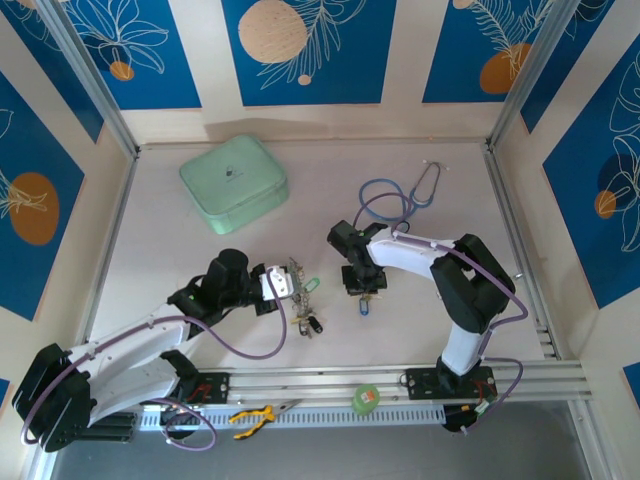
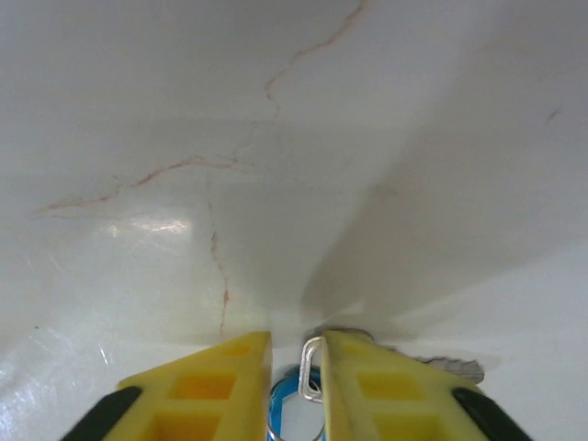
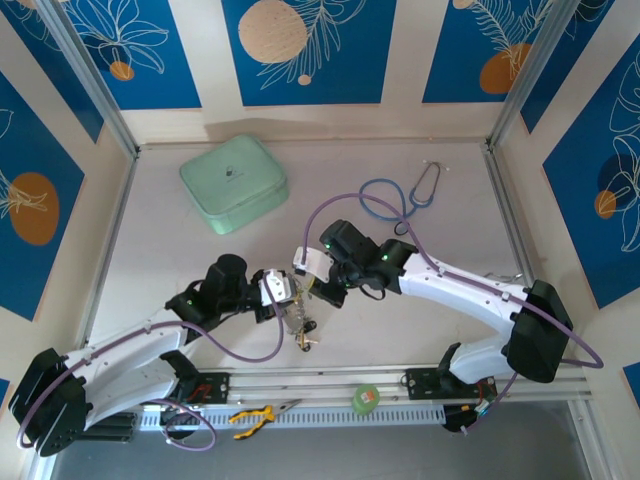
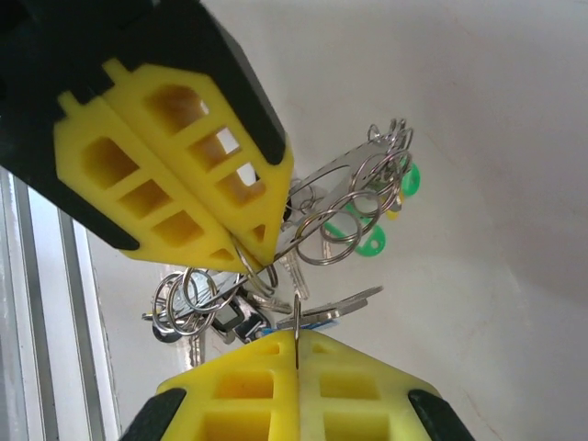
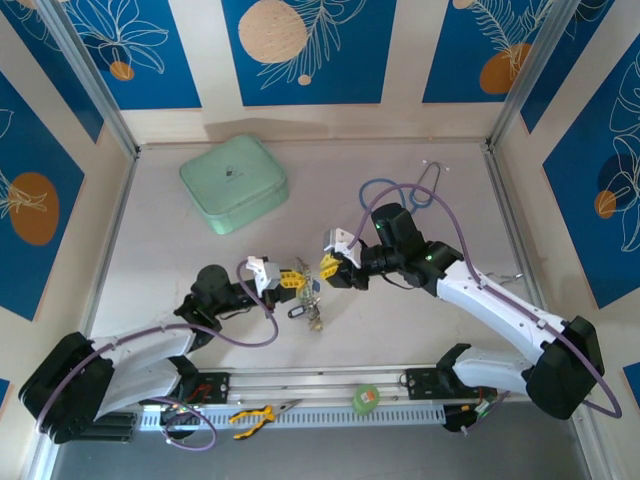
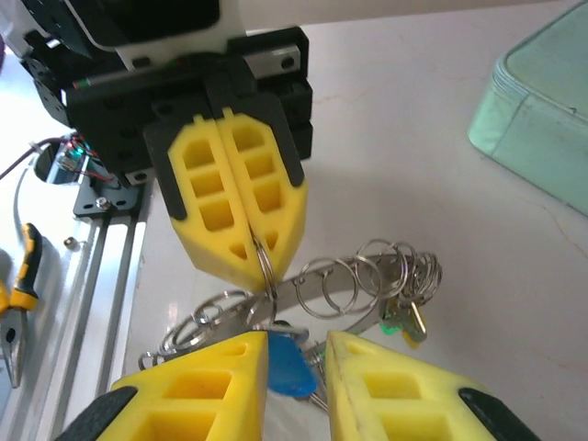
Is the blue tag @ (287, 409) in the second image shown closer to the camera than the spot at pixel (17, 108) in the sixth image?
Yes
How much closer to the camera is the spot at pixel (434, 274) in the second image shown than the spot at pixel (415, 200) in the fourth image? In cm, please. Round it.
15 cm
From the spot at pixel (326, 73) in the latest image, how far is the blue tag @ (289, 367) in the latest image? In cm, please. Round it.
Approx. 46 cm
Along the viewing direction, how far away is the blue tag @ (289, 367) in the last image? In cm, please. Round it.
Approx. 13 cm
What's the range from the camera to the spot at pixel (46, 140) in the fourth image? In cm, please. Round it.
Approx. 7 cm
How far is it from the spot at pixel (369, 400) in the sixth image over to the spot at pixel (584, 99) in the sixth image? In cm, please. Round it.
Approx. 39 cm
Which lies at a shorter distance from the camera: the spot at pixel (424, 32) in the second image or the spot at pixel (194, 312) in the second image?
The spot at pixel (424, 32) in the second image
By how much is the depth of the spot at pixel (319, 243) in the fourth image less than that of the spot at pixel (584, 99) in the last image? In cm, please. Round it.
8 cm
